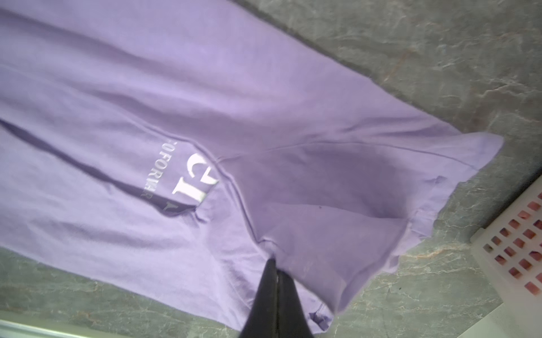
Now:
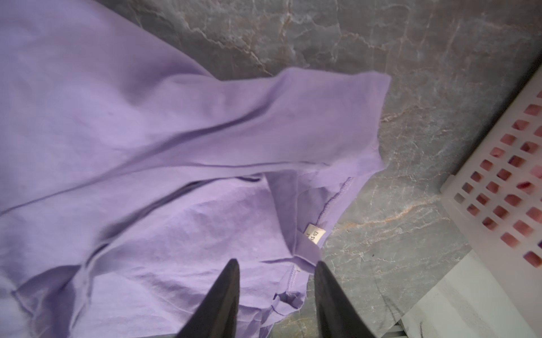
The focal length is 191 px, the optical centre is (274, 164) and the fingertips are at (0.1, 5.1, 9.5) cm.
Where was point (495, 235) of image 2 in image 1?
[520, 283]
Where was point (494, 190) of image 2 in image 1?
[520, 245]
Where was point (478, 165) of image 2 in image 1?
[507, 223]
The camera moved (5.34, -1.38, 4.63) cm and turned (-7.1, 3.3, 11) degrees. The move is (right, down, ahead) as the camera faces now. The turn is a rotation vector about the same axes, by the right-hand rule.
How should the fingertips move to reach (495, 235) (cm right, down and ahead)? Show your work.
Match in image 1: (520, 283)
Lens distortion: small, but non-square pixels can throw off triangulation
Estimated depth ~ 13.3 cm
Right of the camera ~ 15.4 cm
Down from the camera ~ 4.7 cm
From the fingertips = (right, down, depth) - fingertips = (15.4, 4.7, 13.3) - (0.1, 5.1, 9.5) = (15.3, -0.4, 3.8) cm
Is that point where the fingertips would close? no
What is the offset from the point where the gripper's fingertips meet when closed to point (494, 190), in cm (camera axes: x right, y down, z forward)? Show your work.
Match in image 1: (520, 245)
Lens distortion: small, but non-square pixels can throw off triangulation
Estimated depth ~ 14.0 cm
Right of the camera = (x - centre x) * depth / focal length = (494 - 274) * 14.0 / 191 = 16.1 cm
Down from the camera = (y - centre y) * depth / focal length = (190 - 164) * 14.0 / 191 = 1.9 cm
From the fingertips = (right, down, depth) - fingertips = (16.1, 1.9, 14.0) - (0.1, 5.1, 9.5) = (16.0, -3.2, 4.5) cm
Is that point where the fingertips would close? no
